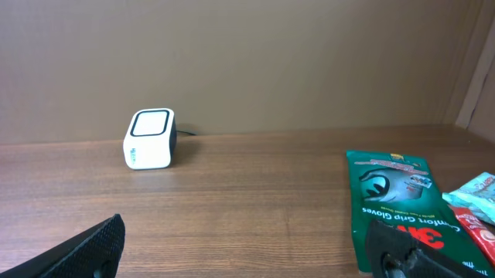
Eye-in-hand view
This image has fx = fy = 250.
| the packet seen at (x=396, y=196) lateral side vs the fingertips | Right. |
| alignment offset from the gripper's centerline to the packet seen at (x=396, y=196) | 0.221 m right and 0.159 m down. |
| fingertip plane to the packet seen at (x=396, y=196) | 0.227 m. |
